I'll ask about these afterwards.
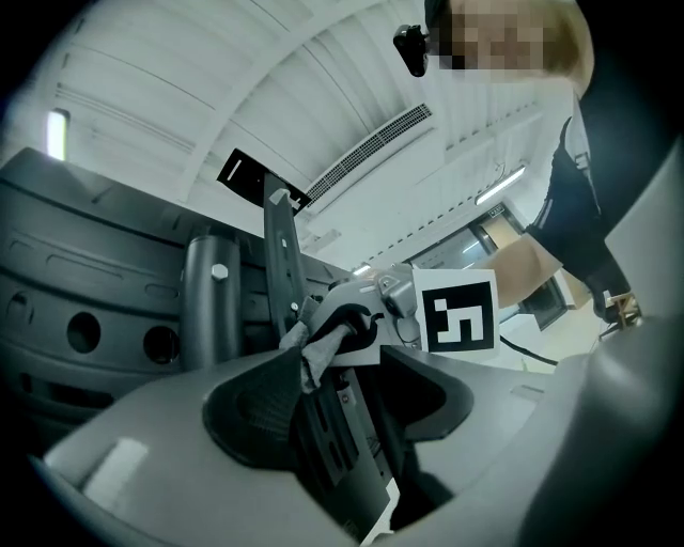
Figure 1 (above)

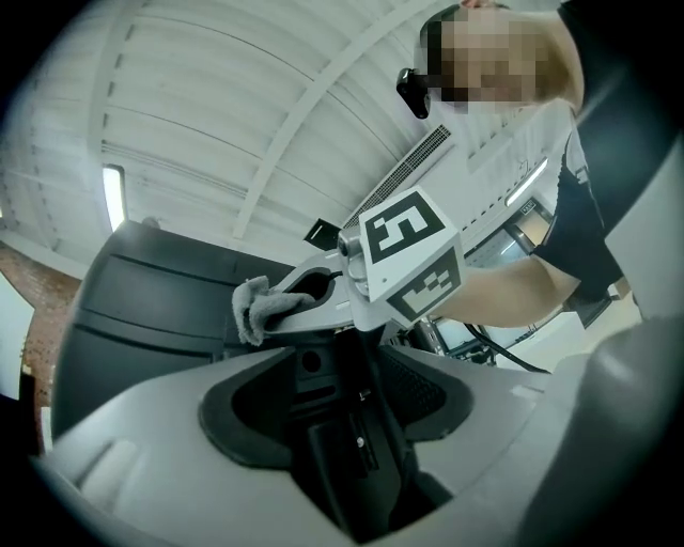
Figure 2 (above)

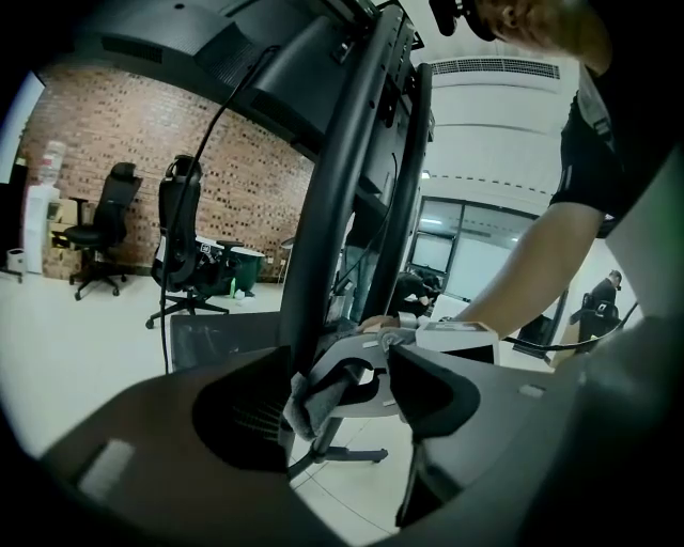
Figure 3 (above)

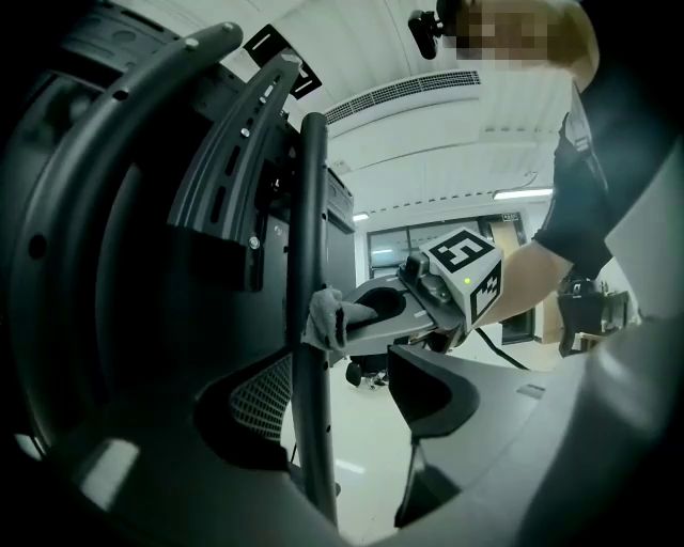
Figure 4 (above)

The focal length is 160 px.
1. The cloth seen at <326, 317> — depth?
~0.13 metres
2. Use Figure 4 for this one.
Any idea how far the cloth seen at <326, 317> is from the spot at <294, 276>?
~0.07 metres
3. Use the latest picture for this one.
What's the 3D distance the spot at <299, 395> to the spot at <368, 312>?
~0.13 metres
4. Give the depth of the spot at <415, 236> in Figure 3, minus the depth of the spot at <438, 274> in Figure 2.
3.51 metres
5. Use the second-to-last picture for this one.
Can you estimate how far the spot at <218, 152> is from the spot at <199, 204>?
~0.76 metres
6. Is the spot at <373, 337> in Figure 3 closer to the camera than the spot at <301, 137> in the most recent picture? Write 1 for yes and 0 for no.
1
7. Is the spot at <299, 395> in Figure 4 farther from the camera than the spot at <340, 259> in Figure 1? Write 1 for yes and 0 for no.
0
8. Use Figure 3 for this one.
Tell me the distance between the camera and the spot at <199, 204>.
~1.61 metres
